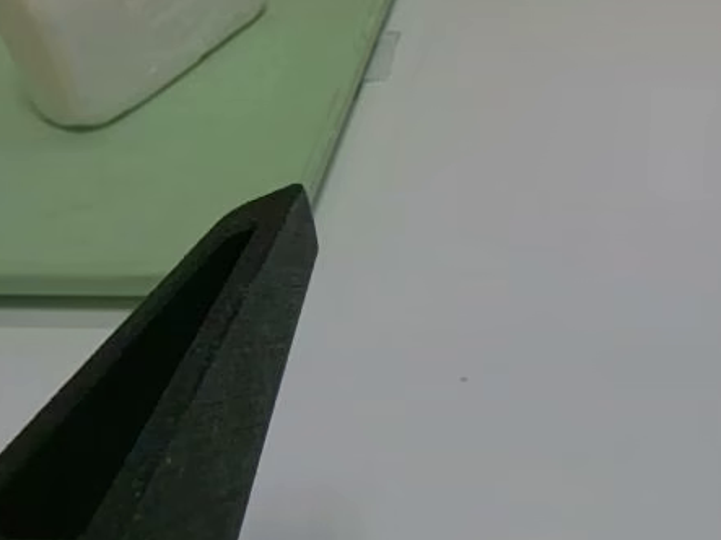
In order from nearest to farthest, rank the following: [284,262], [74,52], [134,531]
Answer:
[134,531], [284,262], [74,52]

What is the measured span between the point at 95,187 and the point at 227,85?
0.057 meters

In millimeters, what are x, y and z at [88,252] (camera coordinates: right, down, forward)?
(-69, -5, 306)

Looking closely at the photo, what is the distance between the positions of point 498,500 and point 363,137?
5.57 inches

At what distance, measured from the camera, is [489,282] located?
27.3cm

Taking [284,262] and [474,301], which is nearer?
[284,262]

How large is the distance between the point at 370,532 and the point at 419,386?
40 millimetres

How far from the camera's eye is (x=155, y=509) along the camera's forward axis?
0.084 m

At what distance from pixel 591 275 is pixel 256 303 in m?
0.175

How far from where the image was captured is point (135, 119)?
1.154ft

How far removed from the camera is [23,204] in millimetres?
327

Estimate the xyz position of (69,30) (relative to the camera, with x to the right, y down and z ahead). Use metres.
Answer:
(-0.078, -0.067, 0.323)

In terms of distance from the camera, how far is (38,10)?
1.042 ft

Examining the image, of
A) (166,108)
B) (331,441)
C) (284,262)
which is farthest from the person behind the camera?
(166,108)

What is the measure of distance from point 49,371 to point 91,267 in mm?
35

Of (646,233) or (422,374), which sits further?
(646,233)

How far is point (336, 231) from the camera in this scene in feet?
0.980

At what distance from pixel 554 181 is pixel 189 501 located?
22.3cm

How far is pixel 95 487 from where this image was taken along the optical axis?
0.298 feet

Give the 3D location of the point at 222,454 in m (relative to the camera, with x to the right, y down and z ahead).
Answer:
(-0.011, 0.016, 0.098)

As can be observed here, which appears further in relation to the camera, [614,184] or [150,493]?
[614,184]

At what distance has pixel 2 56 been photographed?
39.4 cm

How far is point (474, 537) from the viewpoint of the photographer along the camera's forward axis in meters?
0.218
